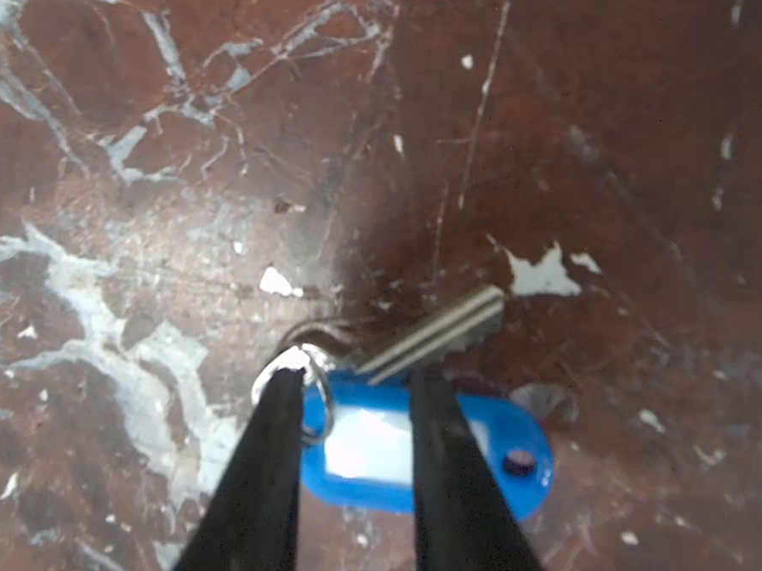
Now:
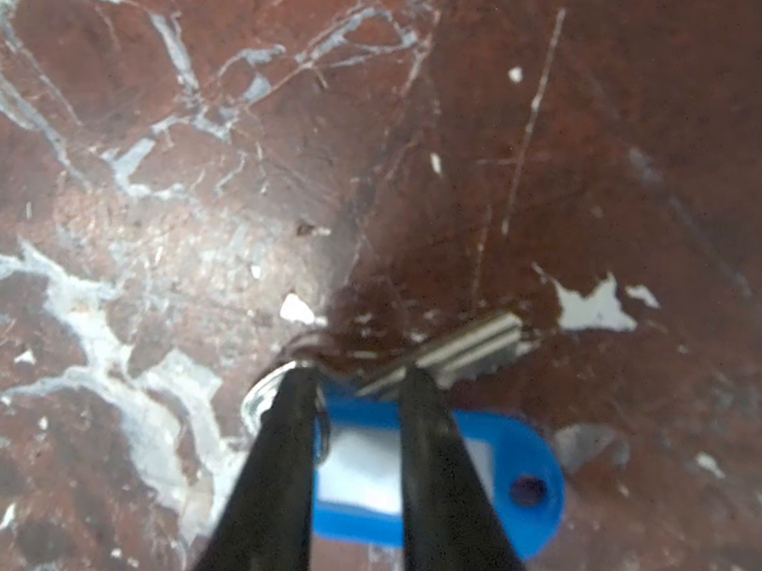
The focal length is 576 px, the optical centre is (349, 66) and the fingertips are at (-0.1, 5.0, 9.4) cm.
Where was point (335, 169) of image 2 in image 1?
[308, 151]
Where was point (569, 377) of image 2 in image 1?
[522, 340]
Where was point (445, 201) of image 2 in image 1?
[406, 178]
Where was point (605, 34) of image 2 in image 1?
[545, 24]
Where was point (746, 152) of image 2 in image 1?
[672, 129]
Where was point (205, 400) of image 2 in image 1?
[192, 370]
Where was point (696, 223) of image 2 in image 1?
[631, 195]
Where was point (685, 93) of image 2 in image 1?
[616, 77]
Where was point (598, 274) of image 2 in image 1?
[545, 243]
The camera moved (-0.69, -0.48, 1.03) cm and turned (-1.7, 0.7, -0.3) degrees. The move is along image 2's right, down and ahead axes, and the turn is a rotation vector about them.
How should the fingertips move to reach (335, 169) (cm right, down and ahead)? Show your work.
Match in image 1: (308, 151)
Lens distortion: small
Without the rotation = (308, 151) rotated by (1.7, -0.7, 0.3) degrees = (301, 133)
Disparity in y = 133 − 169 = -36 px
Pixels from centre = 133 − 66 = 67 px
Depth = (focal length × move down − pixels from centre × move ahead) ÷ disparity = (576 × (-0.48) − 67 × 1.03) ÷ (-36) = (-276.48 − 69.01) ÷ (-36) = -345.49 ÷ (-36) = 9.6 cm
Right of the camera = (x − centre x) × depth ÷ focal length = (335 − 349) × 9.6 ÷ 576 = -0.2 cm
Down from the camera = (y − centre y) × depth ÷ focal length = (169 − 66) × 9.6 ÷ 576 = 1.7 cm
From the fingertips = (right, down, depth) − fingertips = (-0.2, 1.7, 9.6) − (-0.1, 5.0, 9.4) = (-0.1, -3.3, 0.2) cm
Between the fingers? no
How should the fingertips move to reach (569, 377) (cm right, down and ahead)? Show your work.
Match in image 1: (522, 340)
Lens distortion: small
Without the rotation = (522, 340) rotated by (1.7, -0.7, 0.3) degrees = (511, 319)
Disparity in x = 511 − 569 = -58 px
Pixels from centre = 511 − 349 = 162 px
Depth = (focal length × move right − pixels from centre × move ahead) ÷ disparity = (576 × (-0.69) − 162 × 1.03) ÷ (-58) = (-397.44 − 166.86) ÷ (-58) = -564.3 ÷ (-58) = 9.7 cm
Right of the camera ≈ 3.7 cm
Down from the camera ≈ 4.9 cm
From the fingertips = (right, down, depth) − fingertips = (3.7, 4.9, 9.7) − (-0.1, 5.0, 9.4) = (3.8, -0.1, 0.3) cm
Between the fingers? maybe
